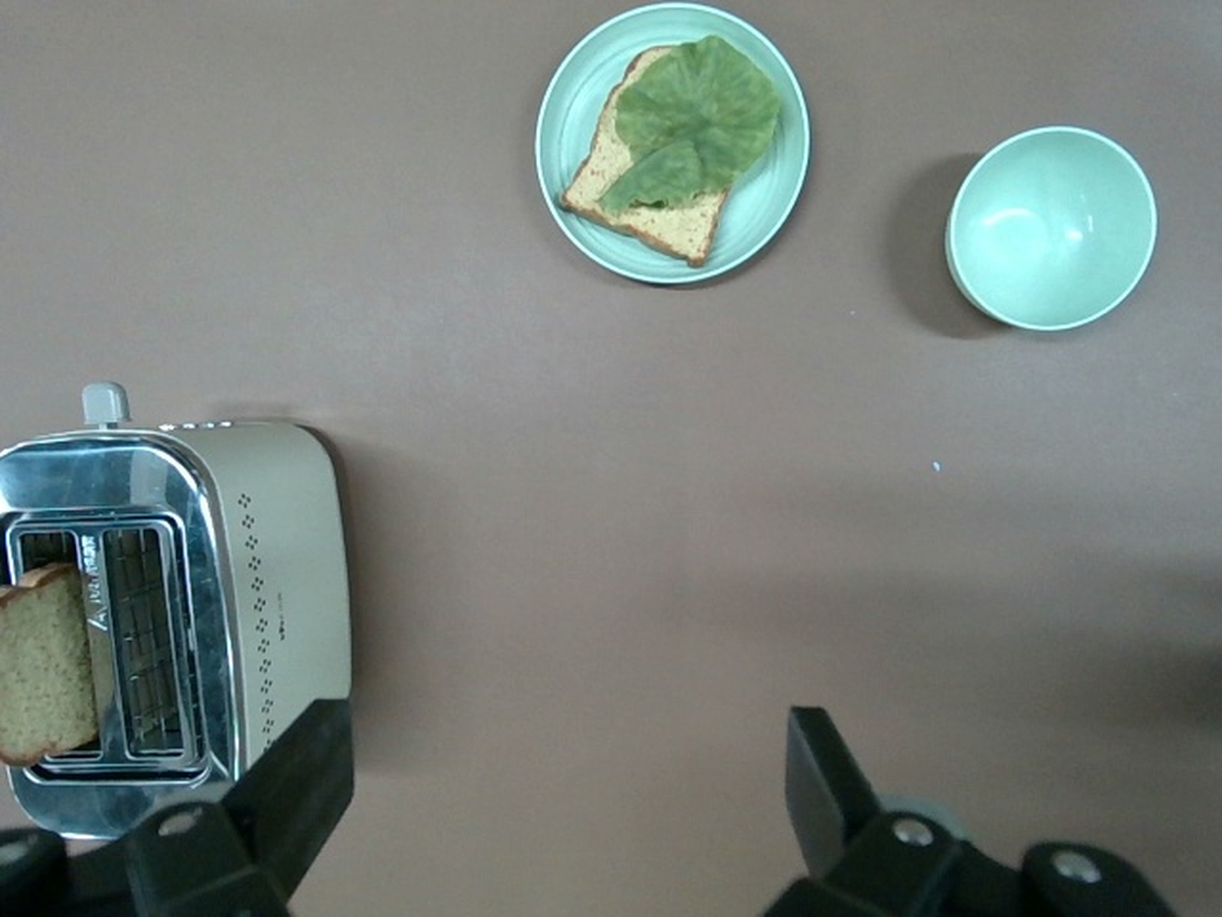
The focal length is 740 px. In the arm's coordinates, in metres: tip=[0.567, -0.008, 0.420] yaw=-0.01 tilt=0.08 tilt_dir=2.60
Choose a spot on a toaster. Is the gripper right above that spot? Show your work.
Toaster: at (201, 530)
Where the gripper would land: (641, 518)
Gap right in the picture ~ -0.250 m
Gap up in the picture ~ 0.016 m
Picture right, in the arm's axes = (cos(yaw), sin(yaw)) = (cos(-0.01), sin(-0.01)) = (1.000, -0.010)
Picture up, in the arm's axes = (-sin(yaw), cos(yaw)) = (0.010, 1.000)
Move = gap right * picture right + gap up * picture up = -0.250 * (1.000, -0.010) + 0.016 * (0.010, 1.000) = (-0.250, 0.018) m
New position = tip + move = (0.567, -0.008) + (-0.250, 0.018) = (0.317, 0.010) m
Length of the move = sqrt((-0.250)**2 + 0.018**2) = 0.251 m
Lined up (within 0.02 m)? 0.251 >= 0.02, so no
